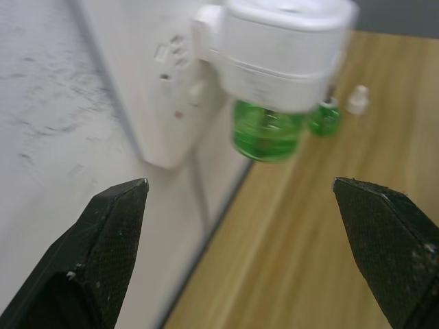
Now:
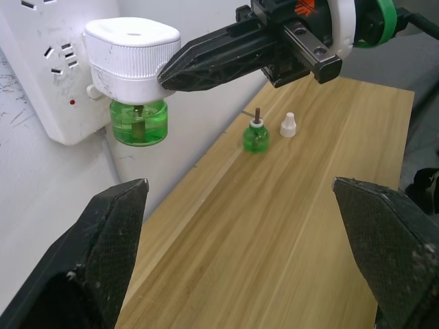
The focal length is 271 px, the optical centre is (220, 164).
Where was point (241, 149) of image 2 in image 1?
[308, 132]
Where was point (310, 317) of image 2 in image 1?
hidden
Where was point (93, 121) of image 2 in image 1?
[196, 134]
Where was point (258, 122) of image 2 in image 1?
[330, 101]
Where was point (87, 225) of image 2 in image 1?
on the gripper
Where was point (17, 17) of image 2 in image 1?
[126, 4]
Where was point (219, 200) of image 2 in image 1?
[295, 195]
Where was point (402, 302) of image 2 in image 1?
on the gripper
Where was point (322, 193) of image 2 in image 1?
[414, 179]
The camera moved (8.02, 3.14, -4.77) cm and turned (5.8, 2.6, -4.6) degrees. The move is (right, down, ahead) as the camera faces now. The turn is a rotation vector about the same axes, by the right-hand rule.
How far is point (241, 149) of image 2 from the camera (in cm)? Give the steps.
In image 1: (308, 132)
Lens distortion: small
With the camera's turn undone = (308, 132) rotated by (-5.8, -2.6, 4.6) degrees = (295, 166)
Parallax in x = 295 - 241 = 54 px
Pixels from centre = 295 - 220 = 75 px
Depth = (focal length * move right - pixels from centre * move ahead) / parallax = (271 * 8.02 - 75 * (-4.77)) / 54 = (2173.42 - (-357.75)) / 54 = 2531.17 / 54 = 46.9 cm
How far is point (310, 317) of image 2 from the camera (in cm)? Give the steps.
In image 1: hidden, so can't triangulate
Depth: about 28.9 cm
